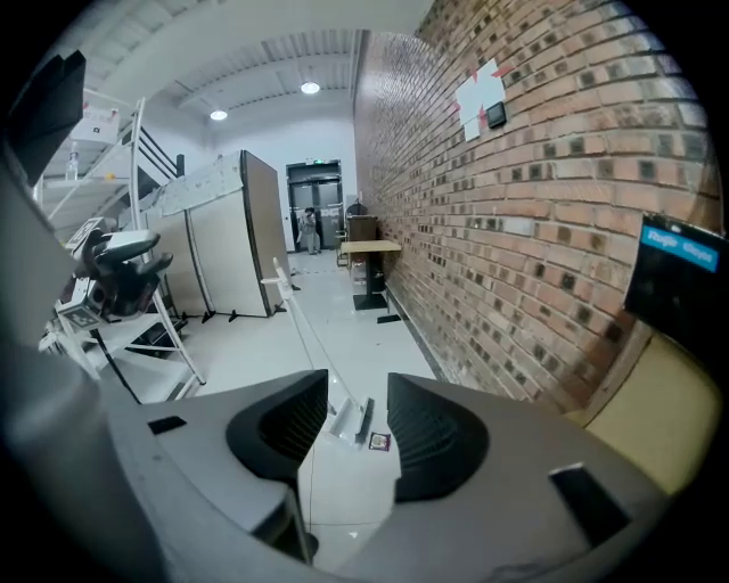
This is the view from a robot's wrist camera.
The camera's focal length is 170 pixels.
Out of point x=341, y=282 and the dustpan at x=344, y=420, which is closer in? dustpan at x=344, y=420
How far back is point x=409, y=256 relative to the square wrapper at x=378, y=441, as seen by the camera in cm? 79.9
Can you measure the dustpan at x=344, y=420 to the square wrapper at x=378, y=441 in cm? 20.7
